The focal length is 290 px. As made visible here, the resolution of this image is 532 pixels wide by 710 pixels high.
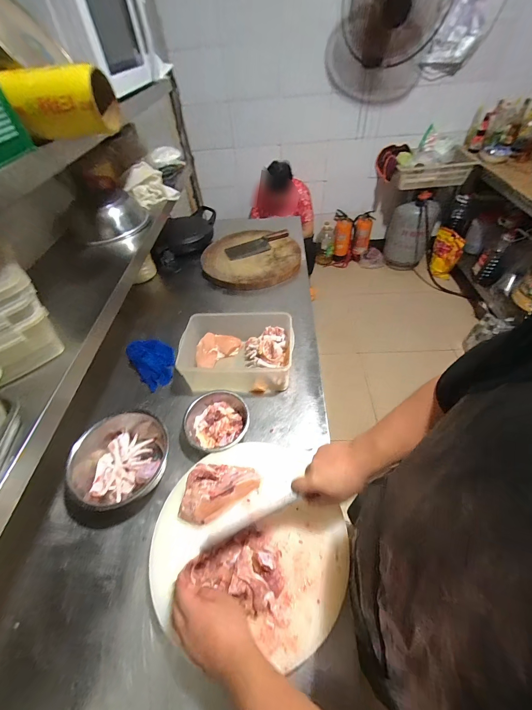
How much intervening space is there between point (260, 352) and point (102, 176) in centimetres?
83.1

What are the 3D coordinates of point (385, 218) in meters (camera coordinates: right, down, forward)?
(0.925, -1.049, 2.230)

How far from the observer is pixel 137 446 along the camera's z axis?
72.6cm

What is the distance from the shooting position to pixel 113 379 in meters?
0.99

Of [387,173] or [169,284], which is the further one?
[387,173]

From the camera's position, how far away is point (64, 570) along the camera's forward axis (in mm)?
576

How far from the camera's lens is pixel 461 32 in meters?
1.42

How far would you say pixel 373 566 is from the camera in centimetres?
35.7

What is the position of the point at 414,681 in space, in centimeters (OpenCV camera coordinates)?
(12.2, 26.7, 23.6)

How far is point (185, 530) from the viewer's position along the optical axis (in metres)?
0.58

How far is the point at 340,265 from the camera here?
247.1cm

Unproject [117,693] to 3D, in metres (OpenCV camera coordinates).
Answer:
(-0.240, 0.548, 0.468)

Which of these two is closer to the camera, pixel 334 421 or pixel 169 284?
pixel 169 284

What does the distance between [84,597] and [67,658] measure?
0.266 feet

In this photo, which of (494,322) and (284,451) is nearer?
(284,451)

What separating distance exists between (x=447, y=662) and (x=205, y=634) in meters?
0.33

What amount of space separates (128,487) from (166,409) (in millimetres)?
205

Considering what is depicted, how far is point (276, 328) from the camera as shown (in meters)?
0.88

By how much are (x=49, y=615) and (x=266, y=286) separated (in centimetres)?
102.9

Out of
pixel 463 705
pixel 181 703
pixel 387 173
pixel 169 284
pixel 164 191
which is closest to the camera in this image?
pixel 463 705

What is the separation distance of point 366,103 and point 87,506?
2.48 meters

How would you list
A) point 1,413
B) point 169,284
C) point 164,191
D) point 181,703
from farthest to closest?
point 169,284 → point 164,191 → point 181,703 → point 1,413

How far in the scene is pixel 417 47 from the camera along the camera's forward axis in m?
1.45
